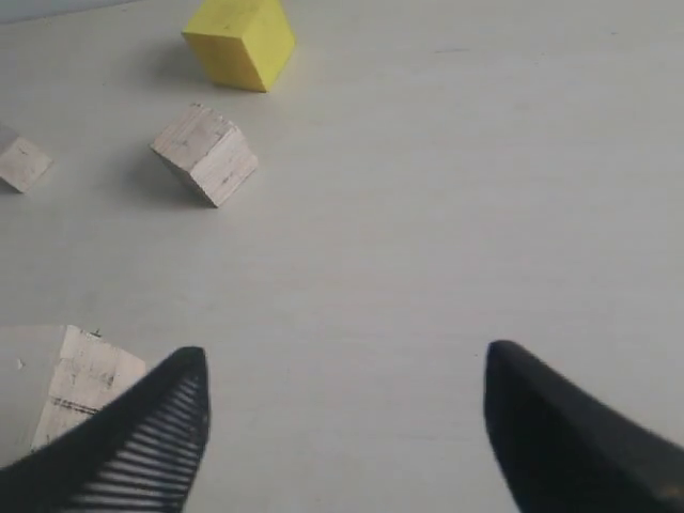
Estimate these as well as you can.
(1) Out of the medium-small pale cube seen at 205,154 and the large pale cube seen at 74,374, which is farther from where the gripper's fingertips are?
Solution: medium-small pale cube
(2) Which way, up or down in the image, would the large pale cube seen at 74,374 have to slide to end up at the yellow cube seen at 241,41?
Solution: up
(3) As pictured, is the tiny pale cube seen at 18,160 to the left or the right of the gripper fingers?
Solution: left
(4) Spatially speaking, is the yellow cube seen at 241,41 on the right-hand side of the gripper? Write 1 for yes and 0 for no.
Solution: 0
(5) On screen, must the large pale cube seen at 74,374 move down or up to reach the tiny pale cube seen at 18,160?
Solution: up
